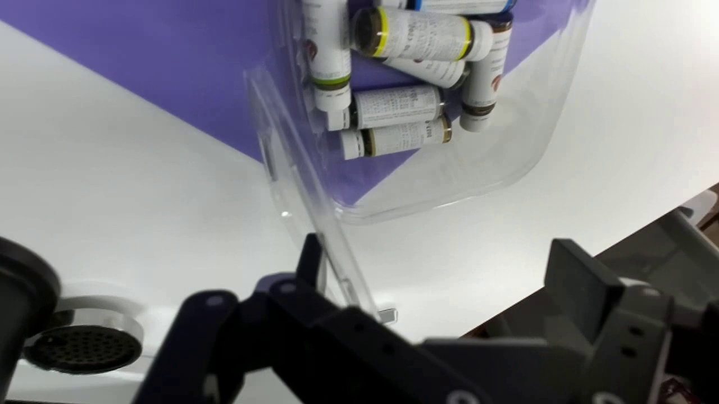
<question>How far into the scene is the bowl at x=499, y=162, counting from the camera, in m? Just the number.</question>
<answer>0.364</answer>
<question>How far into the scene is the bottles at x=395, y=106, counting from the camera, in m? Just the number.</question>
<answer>0.259</answer>
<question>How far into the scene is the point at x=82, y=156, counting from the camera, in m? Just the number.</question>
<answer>0.270</answer>
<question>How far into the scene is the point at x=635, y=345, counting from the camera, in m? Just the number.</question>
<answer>0.088</answer>
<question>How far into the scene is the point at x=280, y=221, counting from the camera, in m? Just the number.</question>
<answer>0.356</answer>
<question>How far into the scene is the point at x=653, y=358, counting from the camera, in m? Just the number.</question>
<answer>0.084</answer>
